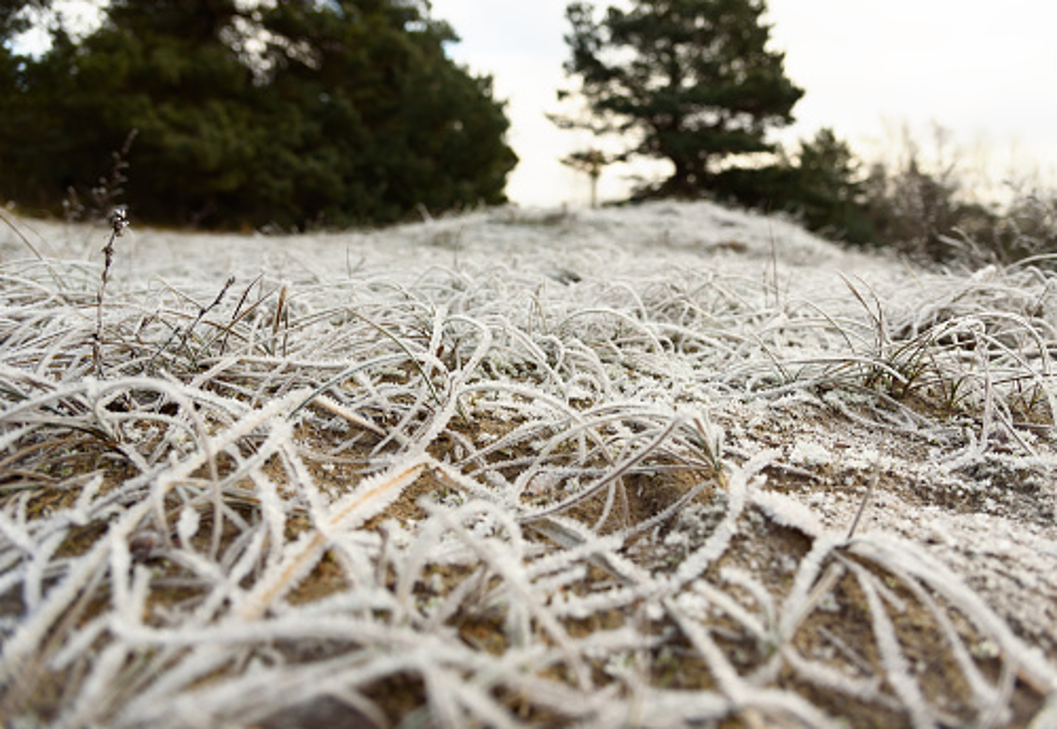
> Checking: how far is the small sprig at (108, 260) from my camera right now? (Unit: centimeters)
50.8 cm
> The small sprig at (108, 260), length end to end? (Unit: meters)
0.120 m
